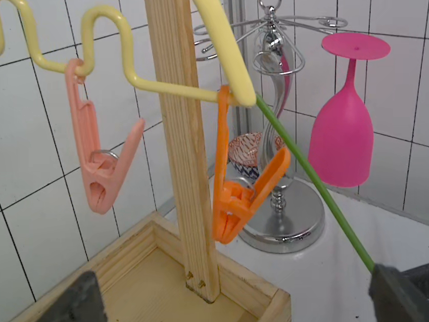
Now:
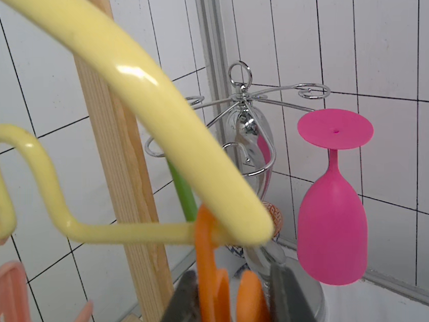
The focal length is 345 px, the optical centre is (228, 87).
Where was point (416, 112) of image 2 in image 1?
[422, 49]
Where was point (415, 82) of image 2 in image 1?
[425, 19]
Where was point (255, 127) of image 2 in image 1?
[279, 47]
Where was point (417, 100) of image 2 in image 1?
[424, 38]
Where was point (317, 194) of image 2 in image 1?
[332, 108]
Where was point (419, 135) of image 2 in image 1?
[421, 70]
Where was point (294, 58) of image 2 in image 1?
out of view
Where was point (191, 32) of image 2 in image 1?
out of view
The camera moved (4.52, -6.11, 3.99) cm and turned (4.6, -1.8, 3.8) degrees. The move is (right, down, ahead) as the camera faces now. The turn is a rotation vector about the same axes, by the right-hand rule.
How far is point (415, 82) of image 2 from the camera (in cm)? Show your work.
In image 1: (425, 19)
Lens distortion: small, but non-square pixels can throw off triangulation
Depth by eye ≈ 44.4 cm
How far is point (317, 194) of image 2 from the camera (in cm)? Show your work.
In image 1: (332, 108)
Lens distortion: small, but non-square pixels can throw off triangulation
Depth by eye ≈ 37.2 cm
